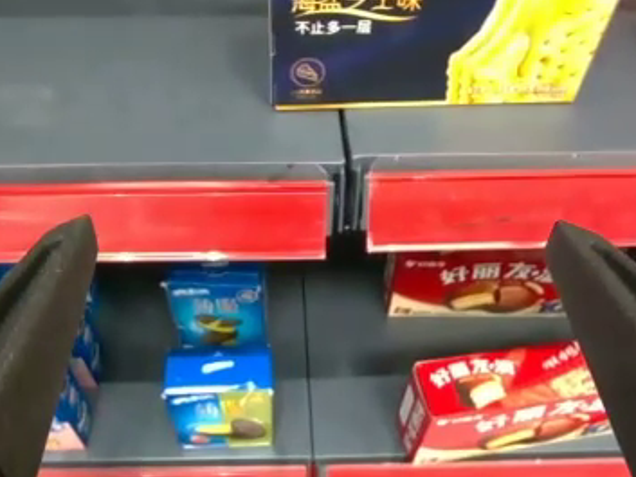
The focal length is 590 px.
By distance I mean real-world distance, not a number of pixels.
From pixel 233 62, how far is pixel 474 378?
362 millimetres

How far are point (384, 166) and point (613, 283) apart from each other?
0.594 ft

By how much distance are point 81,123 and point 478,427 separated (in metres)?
0.431

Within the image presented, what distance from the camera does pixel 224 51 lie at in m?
0.338

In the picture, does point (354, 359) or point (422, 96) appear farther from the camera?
point (354, 359)

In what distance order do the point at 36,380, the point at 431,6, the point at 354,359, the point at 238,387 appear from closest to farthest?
the point at 36,380
the point at 431,6
the point at 238,387
the point at 354,359

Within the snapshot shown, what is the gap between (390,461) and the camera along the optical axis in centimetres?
59.4

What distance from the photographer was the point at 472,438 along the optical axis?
55.8 cm

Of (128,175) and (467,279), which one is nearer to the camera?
(128,175)

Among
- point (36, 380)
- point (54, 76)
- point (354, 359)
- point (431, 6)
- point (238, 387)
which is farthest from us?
point (354, 359)

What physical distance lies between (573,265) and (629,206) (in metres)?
0.200

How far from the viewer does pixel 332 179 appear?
0.285 metres

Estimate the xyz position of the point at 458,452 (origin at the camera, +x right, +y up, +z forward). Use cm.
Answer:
(13.8, -21.2, 57.9)

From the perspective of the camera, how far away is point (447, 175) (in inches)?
10.99

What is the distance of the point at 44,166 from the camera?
273 millimetres

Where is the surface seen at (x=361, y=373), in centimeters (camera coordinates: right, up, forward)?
(4.7, -15.2, 65.8)

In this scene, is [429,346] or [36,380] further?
[429,346]

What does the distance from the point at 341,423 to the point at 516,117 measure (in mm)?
415

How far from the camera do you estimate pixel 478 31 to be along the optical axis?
277 mm

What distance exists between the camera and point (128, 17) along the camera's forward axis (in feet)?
1.176

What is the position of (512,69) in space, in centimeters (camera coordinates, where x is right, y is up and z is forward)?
(9.5, 8.3, 29.5)

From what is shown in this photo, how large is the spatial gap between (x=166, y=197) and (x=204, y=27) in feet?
0.438

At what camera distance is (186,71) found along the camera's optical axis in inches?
12.78
